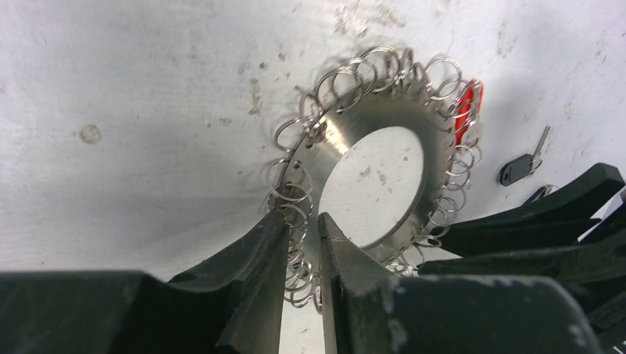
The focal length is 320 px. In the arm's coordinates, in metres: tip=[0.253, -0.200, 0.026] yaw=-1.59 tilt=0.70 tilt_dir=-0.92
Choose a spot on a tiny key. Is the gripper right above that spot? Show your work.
Tiny key: at (525, 165)
Going straight down, the gripper lands at: (282, 200)
Offset right in the picture ~ 0.251 m
Offset up in the picture ~ -0.039 m (as if seen from straight overhead; perspective puts the point's pixel above the landing spot)
Picture right, in the arm's axes = (cos(yaw), sin(yaw)) = (cos(-1.59), sin(-1.59)) = (-0.019, -1.000)
Picture up, in the arm's axes = (-sin(yaw), cos(yaw)) = (1.000, -0.019)
Move = offset right * picture right + offset up * picture up = 0.251 * (-0.019, -1.000) + (-0.039) * (1.000, -0.019) = (-0.044, -0.250) m
Goal = tip + move = (0.253, -0.200) + (-0.044, -0.250) = (0.209, -0.450) m
Distance to move = sqrt((-0.044)**2 + (-0.250)**2) = 0.254 m
Lined up (within 0.02 m)? 0.254 >= 0.02, so no
